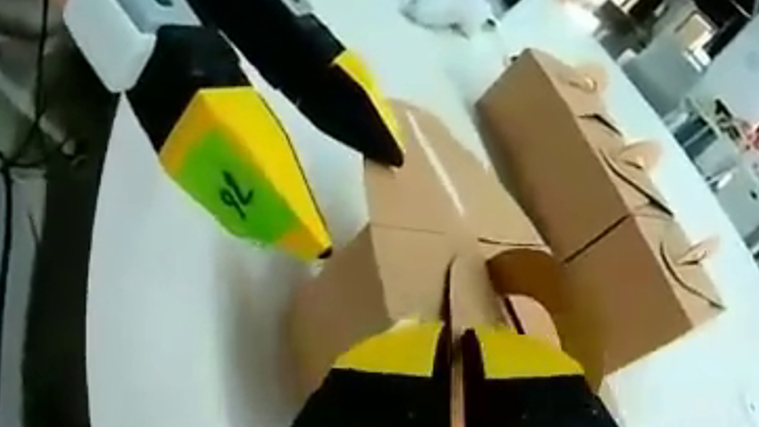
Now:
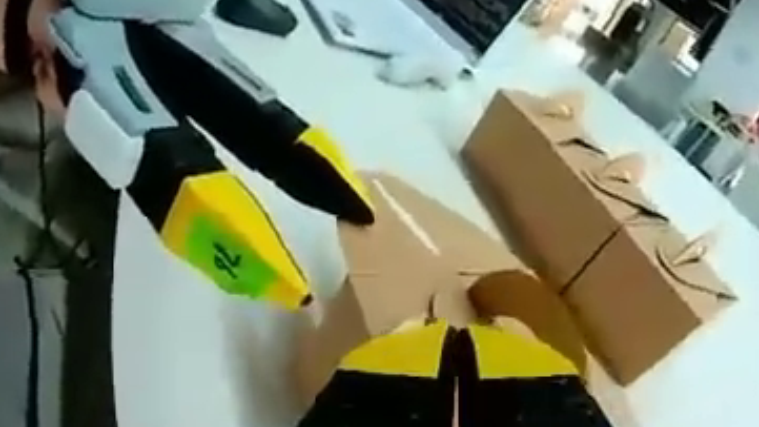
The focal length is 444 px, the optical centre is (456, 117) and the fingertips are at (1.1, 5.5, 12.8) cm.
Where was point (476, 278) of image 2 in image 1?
[497, 249]
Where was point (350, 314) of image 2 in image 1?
[363, 268]
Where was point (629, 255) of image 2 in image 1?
[635, 245]
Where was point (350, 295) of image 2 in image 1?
[367, 247]
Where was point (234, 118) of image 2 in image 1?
[264, 28]
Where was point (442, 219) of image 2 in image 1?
[474, 176]
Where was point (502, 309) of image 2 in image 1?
[521, 287]
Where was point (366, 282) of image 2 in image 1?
[386, 235]
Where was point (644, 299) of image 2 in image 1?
[643, 293]
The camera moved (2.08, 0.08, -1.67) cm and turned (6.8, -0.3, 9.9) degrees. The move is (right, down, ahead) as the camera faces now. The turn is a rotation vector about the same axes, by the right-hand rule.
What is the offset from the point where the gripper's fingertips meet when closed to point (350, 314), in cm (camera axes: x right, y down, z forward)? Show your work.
Match in image 1: (363, 268)
Lens distortion: too large to triangulate
Depth: about 14.3 cm
Right of the camera: about -3.8 cm
Down from the camera: about 7.0 cm
Offset = (right, down, depth) - fingertips = (-3.8, 7.0, 14.3) - (1.1, 5.5, 12.8) = (-4.9, 1.5, 1.5) cm
Is that point where the fingertips would close? no
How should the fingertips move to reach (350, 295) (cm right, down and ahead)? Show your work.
Match in image 1: (367, 247)
Lens distortion: too large to triangulate
Depth: about 14.5 cm
Right of the camera: about -3.8 cm
Down from the camera: about 6.3 cm
Offset = (right, down, depth) - fingertips = (-3.8, 6.3, 14.5) - (1.1, 5.5, 12.8) = (-4.9, 0.8, 1.7) cm
Is that point where the fingertips would close? no
